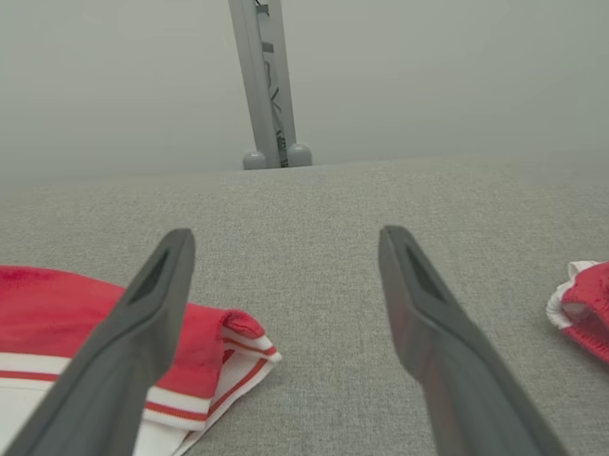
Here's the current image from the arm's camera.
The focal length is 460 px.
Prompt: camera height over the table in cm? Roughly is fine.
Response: 20 cm

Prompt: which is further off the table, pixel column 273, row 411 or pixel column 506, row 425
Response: pixel column 506, row 425

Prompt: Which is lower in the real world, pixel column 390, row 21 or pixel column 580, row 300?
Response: pixel column 580, row 300

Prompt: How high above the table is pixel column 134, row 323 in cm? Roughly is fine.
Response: 15 cm

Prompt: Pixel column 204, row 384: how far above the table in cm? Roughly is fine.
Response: 3 cm

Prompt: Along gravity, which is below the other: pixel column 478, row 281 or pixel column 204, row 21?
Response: pixel column 478, row 281

